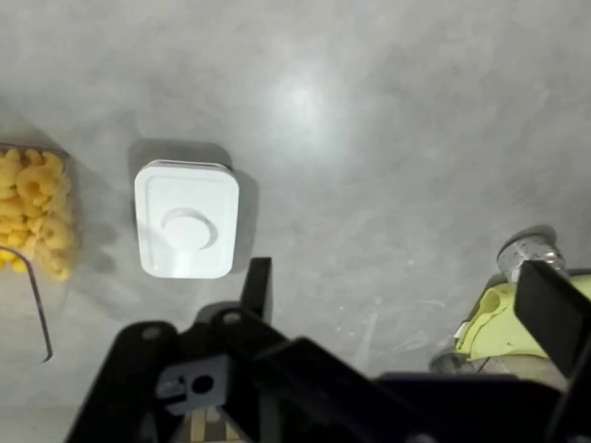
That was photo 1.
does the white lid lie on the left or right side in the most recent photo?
left
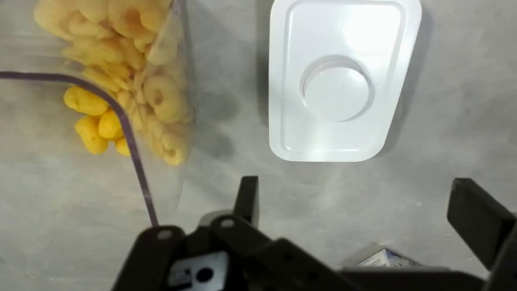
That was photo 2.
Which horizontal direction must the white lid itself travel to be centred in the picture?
left
